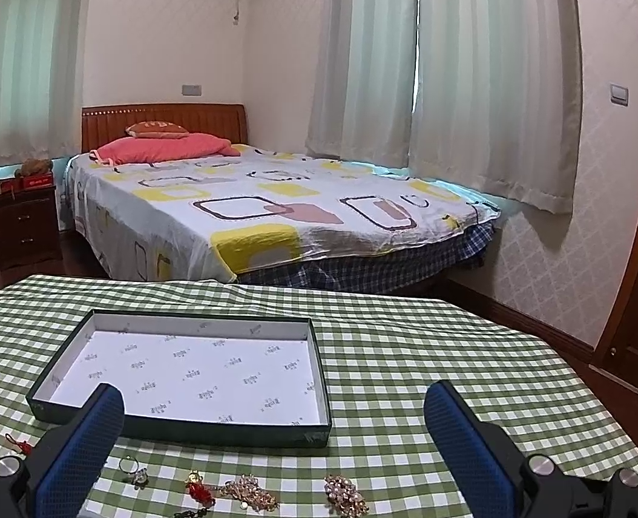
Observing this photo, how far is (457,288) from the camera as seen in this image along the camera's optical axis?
1875 mm

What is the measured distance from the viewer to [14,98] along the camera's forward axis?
1.601 meters

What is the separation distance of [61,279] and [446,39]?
188.8cm

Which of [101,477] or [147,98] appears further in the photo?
[147,98]

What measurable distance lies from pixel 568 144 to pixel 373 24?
4.073 feet

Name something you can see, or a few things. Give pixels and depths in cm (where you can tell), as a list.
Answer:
- shallow dark-green tray (186, 430): 31.0 cm
- ring (134, 471)
- rhinestone brooch (346, 497): 27.5 cm

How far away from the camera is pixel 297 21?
2.319 metres

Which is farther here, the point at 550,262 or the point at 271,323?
the point at 550,262

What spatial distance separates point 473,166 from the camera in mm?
1607

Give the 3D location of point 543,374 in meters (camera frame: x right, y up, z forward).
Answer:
(0.362, -0.172, 0.491)

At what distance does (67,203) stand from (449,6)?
2569 millimetres

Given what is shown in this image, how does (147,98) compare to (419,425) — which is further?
(147,98)

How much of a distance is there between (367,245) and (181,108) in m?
2.217

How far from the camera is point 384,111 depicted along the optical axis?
75.08 inches

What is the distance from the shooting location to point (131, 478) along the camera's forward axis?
264mm

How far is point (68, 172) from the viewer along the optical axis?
76.44 inches

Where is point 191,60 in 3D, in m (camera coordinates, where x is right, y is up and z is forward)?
(-0.946, 1.589, 2.510)

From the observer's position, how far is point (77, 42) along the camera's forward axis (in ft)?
5.674
